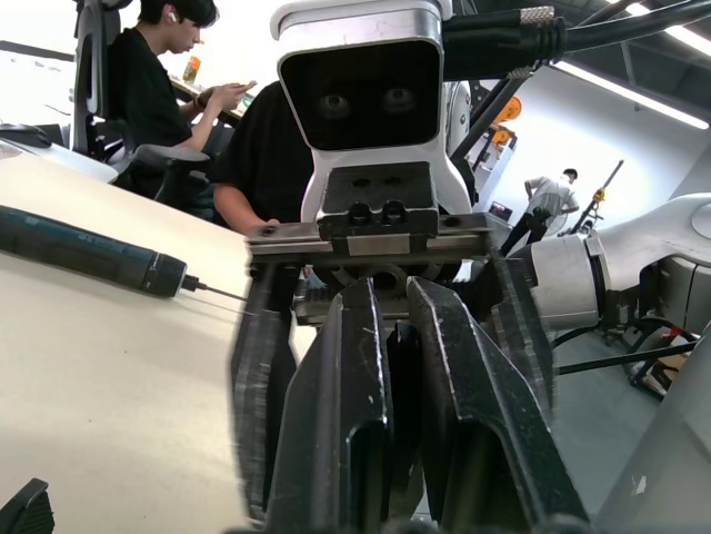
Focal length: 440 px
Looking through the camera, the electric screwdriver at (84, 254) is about 38.9 cm away.
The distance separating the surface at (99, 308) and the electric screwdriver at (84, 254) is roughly 5.6 cm.
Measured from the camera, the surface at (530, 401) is 6.3 cm away.
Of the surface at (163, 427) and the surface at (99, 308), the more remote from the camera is the surface at (99, 308).
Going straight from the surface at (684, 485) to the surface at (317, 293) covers 24.7 cm.
